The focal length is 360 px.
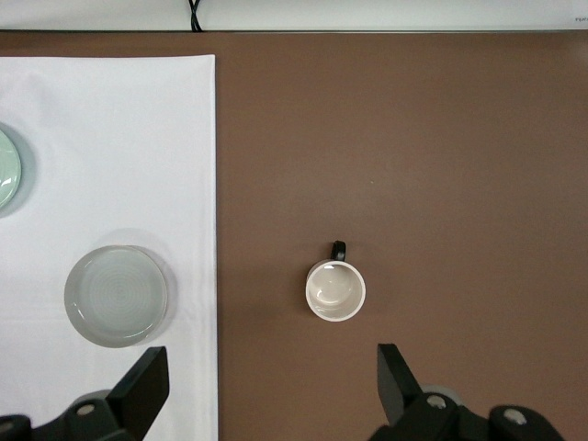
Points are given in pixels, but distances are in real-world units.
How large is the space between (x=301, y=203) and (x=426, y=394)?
54.9cm

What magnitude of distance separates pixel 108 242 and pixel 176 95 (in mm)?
298

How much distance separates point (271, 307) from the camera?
2.137 feet

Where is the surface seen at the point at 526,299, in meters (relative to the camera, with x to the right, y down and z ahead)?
(0.423, 0.142, 0.647)

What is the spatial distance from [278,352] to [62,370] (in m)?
0.40

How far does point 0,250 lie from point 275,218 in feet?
1.69

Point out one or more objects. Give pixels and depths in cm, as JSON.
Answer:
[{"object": "gray plate", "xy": [116, 294], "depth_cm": 64.8}, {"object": "white mug", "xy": [334, 291], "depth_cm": 64.4}]

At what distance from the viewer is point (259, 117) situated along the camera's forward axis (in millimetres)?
650

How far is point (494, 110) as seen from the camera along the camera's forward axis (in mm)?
646

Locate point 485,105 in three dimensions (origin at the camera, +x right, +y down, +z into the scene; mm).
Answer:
(347, -214, 647)

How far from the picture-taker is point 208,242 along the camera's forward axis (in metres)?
0.65

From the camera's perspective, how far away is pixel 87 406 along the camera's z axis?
105 mm

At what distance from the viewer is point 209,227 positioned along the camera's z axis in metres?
0.65

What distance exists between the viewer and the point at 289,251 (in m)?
0.65

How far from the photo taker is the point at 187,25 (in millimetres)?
643
